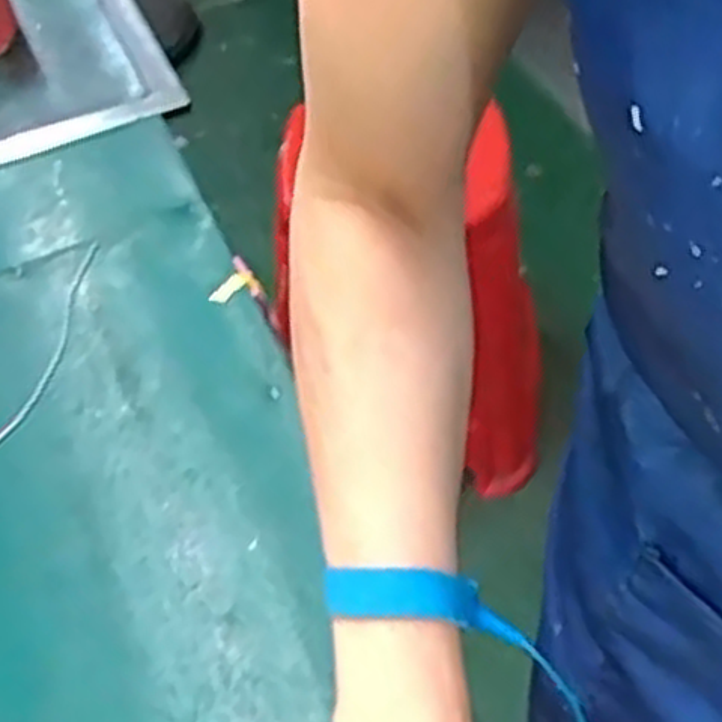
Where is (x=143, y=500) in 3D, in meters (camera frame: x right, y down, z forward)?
(-0.129, 0.083, 0.635)

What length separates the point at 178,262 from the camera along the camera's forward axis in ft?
2.539

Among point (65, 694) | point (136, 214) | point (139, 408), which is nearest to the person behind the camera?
point (65, 694)

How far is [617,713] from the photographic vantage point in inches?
18.76

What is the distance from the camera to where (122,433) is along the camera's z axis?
2.215 ft

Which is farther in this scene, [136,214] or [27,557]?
[136,214]

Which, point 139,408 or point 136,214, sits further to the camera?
point 136,214

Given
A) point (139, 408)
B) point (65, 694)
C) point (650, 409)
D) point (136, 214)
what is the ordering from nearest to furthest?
point (650, 409), point (65, 694), point (139, 408), point (136, 214)

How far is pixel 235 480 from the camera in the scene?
0.638 metres

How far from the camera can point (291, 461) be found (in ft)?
2.118

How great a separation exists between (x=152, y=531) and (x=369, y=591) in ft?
0.823

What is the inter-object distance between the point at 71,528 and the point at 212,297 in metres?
0.200

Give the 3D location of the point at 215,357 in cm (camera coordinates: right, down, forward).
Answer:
(-9.6, -0.1, 71.0)

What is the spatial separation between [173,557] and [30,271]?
288 millimetres

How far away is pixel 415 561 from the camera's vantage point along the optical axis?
403 mm

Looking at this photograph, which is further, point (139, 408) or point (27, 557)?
point (139, 408)

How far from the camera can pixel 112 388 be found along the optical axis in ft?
2.289

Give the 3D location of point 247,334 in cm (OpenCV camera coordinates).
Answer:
(-7.6, -1.6, 71.8)

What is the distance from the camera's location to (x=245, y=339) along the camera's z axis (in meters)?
0.716

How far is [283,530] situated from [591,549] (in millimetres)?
213

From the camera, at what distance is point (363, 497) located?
402 millimetres

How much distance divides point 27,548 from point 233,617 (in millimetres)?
132

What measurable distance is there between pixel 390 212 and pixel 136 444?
1.048ft
